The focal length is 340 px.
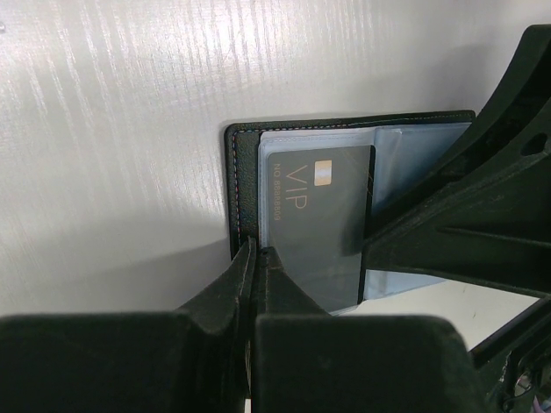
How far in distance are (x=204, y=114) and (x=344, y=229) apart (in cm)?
8.2

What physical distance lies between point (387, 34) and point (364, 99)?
1.26 inches

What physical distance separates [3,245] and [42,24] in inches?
2.71

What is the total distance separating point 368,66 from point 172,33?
0.295ft

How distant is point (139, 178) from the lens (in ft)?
0.41

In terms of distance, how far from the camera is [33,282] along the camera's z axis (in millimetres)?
115

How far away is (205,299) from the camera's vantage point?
0.09m

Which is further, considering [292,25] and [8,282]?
[292,25]

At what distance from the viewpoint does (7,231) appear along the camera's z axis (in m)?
0.11

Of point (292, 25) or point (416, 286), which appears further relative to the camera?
point (416, 286)

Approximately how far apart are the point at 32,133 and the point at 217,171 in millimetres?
61

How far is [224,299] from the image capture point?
8.5cm

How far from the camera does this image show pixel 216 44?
12.6 centimetres

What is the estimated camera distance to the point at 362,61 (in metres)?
0.16

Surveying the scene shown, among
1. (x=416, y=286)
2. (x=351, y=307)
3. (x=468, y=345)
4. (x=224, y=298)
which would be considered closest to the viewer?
(x=224, y=298)

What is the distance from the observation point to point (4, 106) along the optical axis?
0.10 meters

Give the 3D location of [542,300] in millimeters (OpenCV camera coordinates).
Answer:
(268, 94, 337)

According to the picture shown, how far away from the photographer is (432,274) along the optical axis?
15.4 cm

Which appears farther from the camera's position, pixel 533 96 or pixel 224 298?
pixel 533 96

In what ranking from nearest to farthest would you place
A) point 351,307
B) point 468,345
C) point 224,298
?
1. point 224,298
2. point 351,307
3. point 468,345

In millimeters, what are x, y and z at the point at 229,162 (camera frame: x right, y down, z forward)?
(-18, -17, 137)

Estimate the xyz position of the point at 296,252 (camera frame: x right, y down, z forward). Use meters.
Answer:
(0.009, 0.021, 0.156)
